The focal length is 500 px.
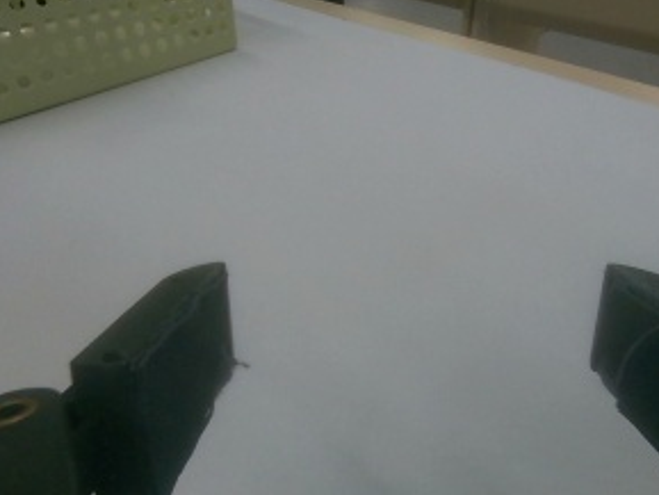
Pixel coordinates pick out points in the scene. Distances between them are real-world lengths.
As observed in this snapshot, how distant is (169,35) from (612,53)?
153.4cm

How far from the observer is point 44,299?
0.728ft

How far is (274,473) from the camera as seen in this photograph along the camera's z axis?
0.16 meters

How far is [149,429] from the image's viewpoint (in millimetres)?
68

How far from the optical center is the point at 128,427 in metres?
0.07

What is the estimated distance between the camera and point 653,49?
1.40 meters

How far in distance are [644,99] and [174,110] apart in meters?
0.39

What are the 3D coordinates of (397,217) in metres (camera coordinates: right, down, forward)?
(0.036, -0.015, 0.257)

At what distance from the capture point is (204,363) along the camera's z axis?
8.6cm

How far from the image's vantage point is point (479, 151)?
1.007 feet

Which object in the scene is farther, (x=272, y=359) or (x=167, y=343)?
(x=272, y=359)

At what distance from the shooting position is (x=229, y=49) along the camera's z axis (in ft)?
1.50

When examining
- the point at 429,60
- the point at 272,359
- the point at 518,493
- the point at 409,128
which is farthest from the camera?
the point at 429,60

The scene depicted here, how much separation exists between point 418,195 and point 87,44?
270mm

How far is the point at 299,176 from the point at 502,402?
0.17 metres

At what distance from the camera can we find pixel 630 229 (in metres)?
0.24

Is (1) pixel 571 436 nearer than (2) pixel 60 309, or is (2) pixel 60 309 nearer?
(1) pixel 571 436

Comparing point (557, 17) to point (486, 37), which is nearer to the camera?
point (557, 17)

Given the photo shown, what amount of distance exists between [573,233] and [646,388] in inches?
7.18

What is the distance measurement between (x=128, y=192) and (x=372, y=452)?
20.1cm

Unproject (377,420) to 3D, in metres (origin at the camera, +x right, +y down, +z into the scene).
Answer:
(0.017, 0.060, 0.169)

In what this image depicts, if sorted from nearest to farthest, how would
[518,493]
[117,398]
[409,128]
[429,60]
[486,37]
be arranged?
[117,398]
[518,493]
[409,128]
[429,60]
[486,37]

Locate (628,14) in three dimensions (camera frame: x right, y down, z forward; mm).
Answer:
(879, -686, 1397)
